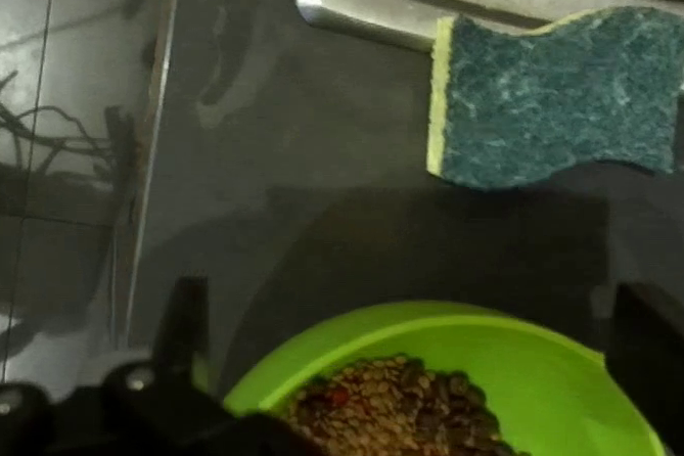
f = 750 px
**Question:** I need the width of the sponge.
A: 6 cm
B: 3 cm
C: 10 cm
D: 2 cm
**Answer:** A: 6 cm

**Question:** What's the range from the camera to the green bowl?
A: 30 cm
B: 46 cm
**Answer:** A: 30 cm

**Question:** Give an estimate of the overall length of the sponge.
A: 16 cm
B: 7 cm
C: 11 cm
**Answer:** C: 11 cm

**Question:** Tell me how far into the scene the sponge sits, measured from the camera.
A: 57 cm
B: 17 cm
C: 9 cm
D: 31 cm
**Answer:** D: 31 cm

